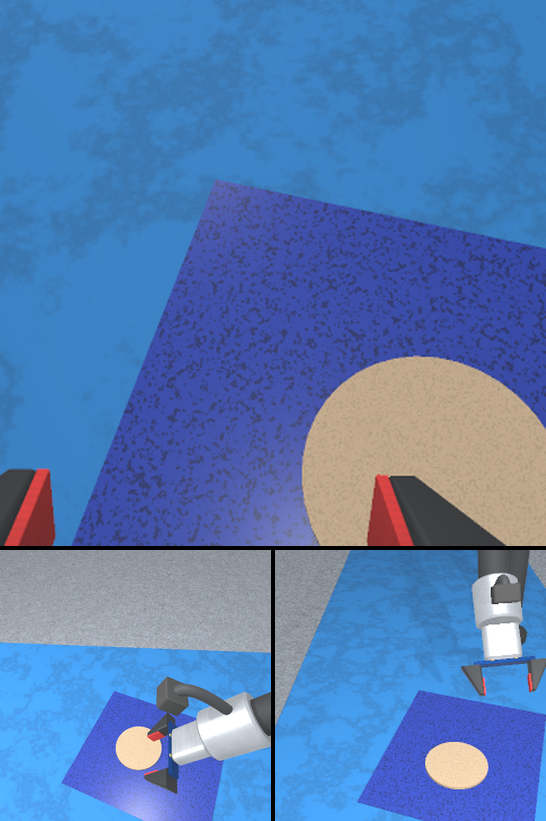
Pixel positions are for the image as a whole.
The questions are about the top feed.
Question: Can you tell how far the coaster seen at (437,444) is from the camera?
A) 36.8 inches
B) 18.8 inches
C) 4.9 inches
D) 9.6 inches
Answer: D

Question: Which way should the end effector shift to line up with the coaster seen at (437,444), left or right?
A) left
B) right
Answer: B

